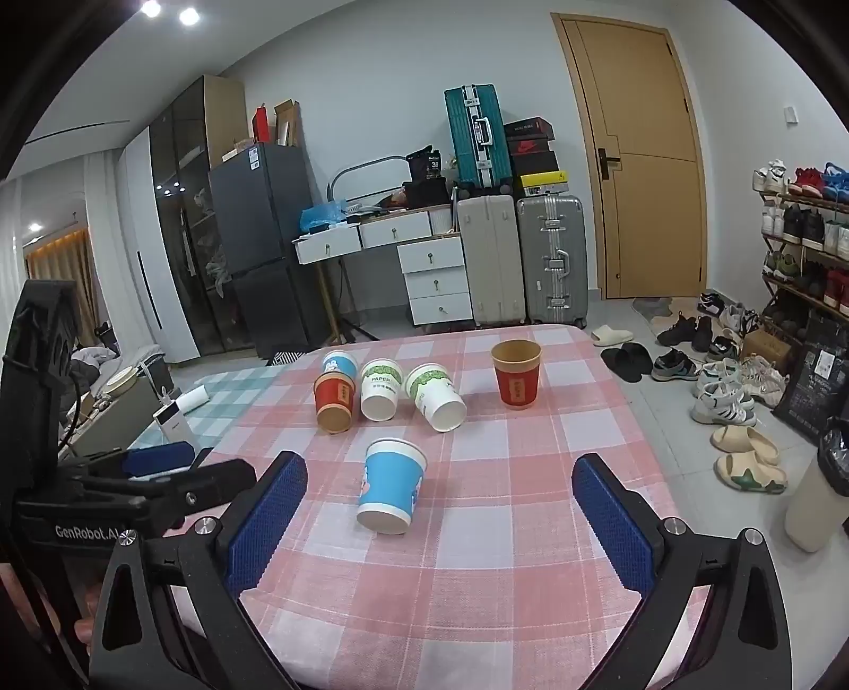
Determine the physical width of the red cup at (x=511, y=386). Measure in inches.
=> 2.4 inches
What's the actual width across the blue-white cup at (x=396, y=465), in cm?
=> 5.8 centimetres
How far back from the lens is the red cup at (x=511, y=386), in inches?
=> 17.7 inches
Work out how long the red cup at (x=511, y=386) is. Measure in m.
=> 0.102 metres
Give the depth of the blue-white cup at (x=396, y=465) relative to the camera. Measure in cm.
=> 32.2 centimetres
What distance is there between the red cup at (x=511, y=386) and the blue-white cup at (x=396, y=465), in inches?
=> 8.2 inches
